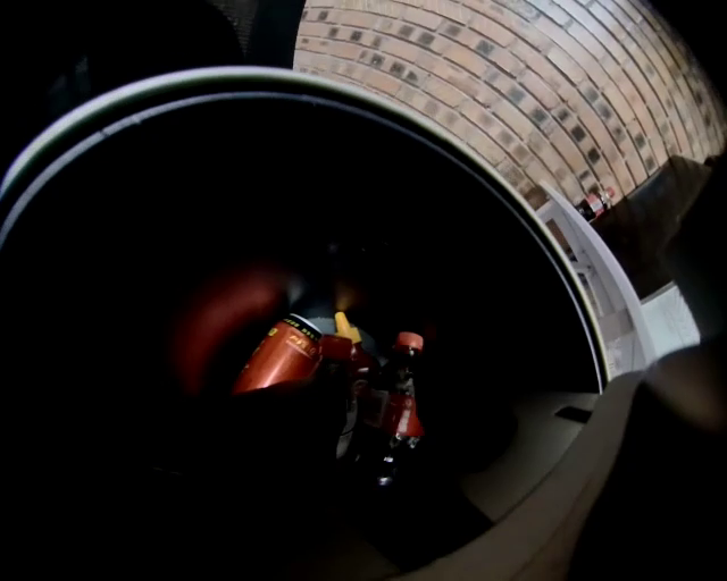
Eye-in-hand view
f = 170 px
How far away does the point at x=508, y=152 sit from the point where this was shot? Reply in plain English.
The camera is separated from the point at x=508, y=152 by 33.9 cm.

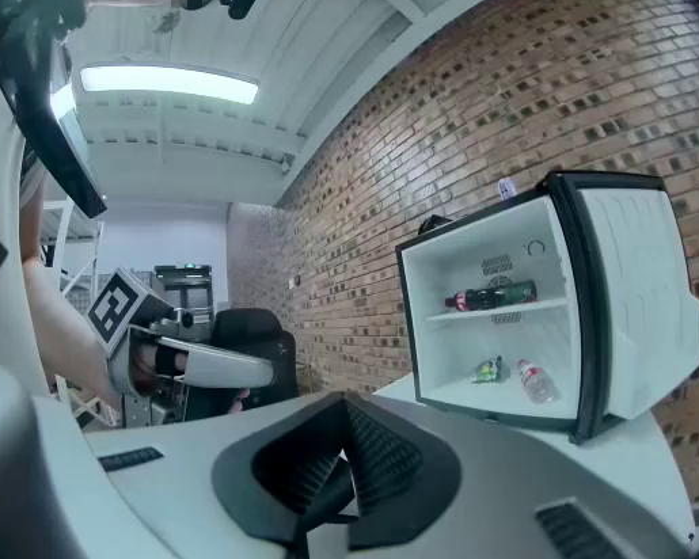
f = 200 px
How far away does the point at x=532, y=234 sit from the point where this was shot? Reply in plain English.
The camera is separated from the point at x=532, y=234 by 43.4 cm.

